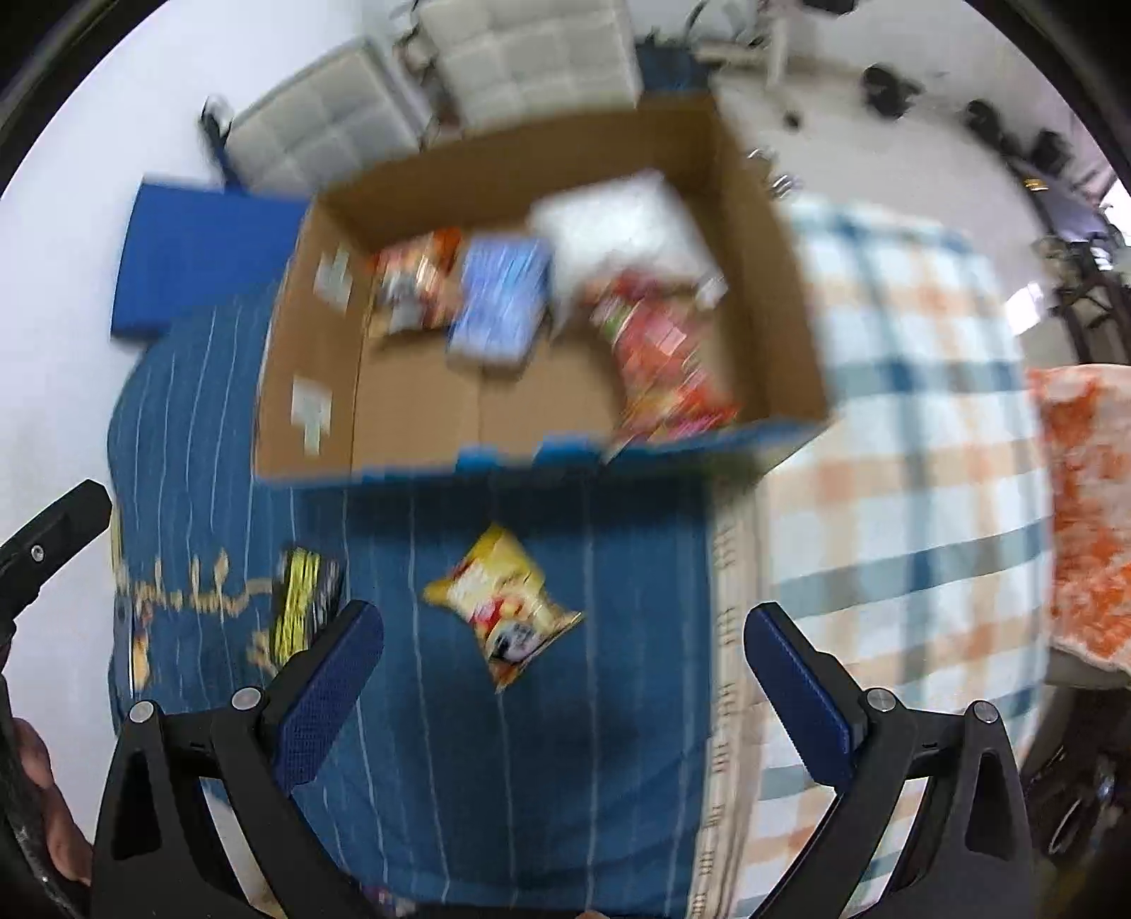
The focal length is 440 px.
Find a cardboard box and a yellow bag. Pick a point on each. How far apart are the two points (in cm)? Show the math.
Cardboard box: at (425, 418), depth ≈ 32.3 cm
Yellow bag: at (502, 609), depth ≈ 27.6 cm
Difference across the image ≈ 14.8 cm
Depth difference = 32.3 - 27.6 = 4.7 cm
Straight-line distance = √(difference across the image² + depth difference²) = √(14.8² + 4.7²) = 15.5 cm
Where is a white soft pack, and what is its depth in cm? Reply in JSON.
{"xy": [623, 220], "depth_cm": 25.7}
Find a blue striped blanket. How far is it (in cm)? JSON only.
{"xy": [566, 743], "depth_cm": 27.2}
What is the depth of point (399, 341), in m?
0.34
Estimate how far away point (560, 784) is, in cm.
26.7
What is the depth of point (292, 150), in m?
0.55
